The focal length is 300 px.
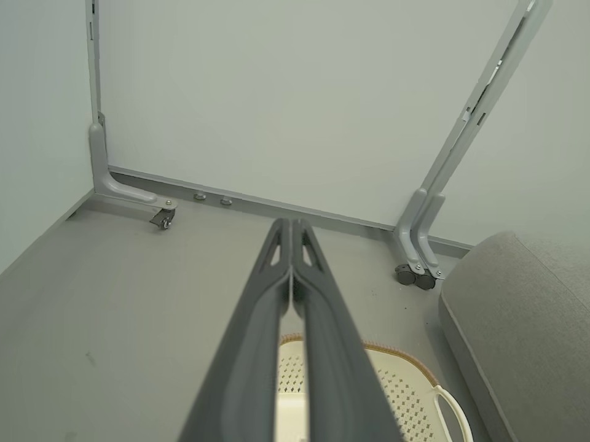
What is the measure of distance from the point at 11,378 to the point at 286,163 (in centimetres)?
73.7

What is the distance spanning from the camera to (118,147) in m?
0.808

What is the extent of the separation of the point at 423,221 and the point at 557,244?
1.362 feet

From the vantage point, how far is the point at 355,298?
0.806 m

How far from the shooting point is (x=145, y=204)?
76.6 cm

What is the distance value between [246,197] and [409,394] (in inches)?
25.46

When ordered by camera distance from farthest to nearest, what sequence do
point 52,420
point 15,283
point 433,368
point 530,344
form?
point 433,368
point 15,283
point 530,344
point 52,420

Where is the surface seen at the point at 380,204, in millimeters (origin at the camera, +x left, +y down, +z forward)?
(-272, -55, 970)

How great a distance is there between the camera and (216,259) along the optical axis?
30.59 inches

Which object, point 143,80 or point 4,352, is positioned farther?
point 143,80

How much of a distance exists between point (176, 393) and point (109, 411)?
0.104 metres

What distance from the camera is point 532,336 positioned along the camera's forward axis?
499mm

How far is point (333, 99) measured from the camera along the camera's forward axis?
776 millimetres

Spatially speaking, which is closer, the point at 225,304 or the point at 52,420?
the point at 52,420

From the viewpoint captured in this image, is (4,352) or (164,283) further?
(164,283)

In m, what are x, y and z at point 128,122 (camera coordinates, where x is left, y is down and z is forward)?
(0.445, -0.265, 0.770)

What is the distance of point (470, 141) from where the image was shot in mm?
865

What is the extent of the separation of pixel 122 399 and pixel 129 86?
69.1 centimetres

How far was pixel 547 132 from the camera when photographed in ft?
2.823

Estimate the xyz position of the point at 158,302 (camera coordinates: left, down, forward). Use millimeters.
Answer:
(292, 175, 630)

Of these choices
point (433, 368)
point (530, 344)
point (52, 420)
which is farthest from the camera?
point (433, 368)

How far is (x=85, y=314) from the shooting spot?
1.856 feet

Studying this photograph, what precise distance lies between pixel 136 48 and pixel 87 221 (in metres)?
0.453
